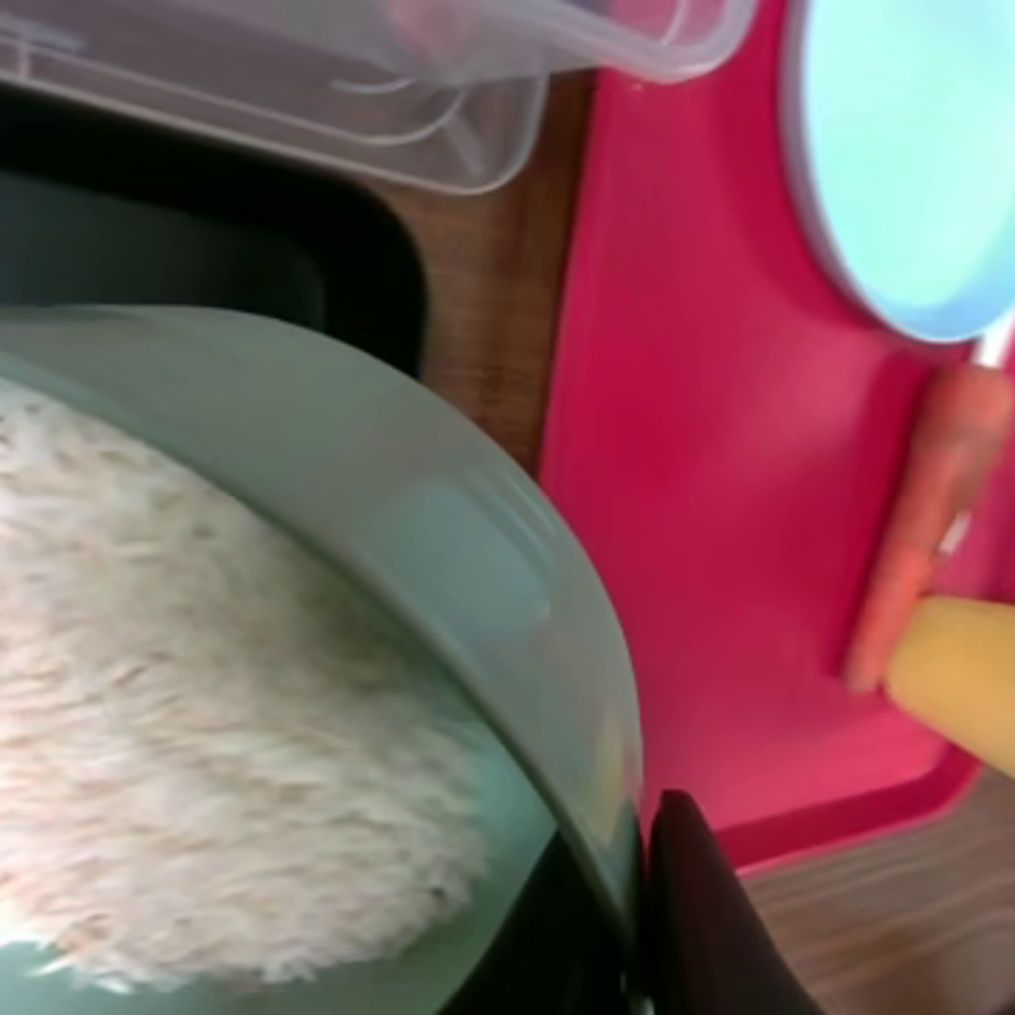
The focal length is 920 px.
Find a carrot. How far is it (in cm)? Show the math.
Position in the image: (968, 398)
Opposite edges: (852, 686), (984, 368)
Span in pixels = √((984 − 852)² + (686 − 368)²) = 344 px
Actual span ≈ 14.2 cm
Distance from the camera = focal length × actual span / span in pixels = 920 × 14.2 / 344 = 38.0 cm
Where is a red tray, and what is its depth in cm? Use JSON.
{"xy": [737, 384], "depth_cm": 33.1}
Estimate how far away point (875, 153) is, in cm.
34.4
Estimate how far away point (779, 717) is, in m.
0.383
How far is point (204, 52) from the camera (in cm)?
20.0
